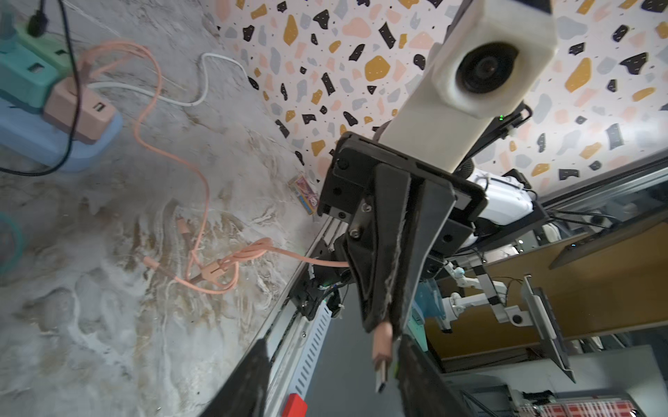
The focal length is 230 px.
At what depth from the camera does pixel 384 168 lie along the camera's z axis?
0.133 metres

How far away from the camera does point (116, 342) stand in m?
0.230

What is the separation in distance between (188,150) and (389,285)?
41.2cm

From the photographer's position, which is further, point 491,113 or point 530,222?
point 530,222

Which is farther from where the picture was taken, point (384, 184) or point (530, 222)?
point (530, 222)

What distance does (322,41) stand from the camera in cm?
63.4

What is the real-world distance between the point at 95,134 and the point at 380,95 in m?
0.614

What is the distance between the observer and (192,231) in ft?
1.113

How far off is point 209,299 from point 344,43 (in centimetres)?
65.3

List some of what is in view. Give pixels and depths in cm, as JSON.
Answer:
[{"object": "pink adapter", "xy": [86, 108], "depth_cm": 22.4}, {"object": "blue power strip", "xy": [54, 148], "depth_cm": 22.9}, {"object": "pink lead", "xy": [207, 197], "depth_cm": 37.9}]

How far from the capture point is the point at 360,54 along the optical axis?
628mm

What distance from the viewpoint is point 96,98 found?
0.234 meters

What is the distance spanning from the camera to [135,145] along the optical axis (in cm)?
32.4

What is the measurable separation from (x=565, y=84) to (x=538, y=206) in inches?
15.07

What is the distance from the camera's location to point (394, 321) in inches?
3.69

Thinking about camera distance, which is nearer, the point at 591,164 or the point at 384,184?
the point at 384,184

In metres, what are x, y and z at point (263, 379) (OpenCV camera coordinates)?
(-0.024, 0.055, 0.084)

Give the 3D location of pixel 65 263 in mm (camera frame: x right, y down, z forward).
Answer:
(-253, 41, 224)
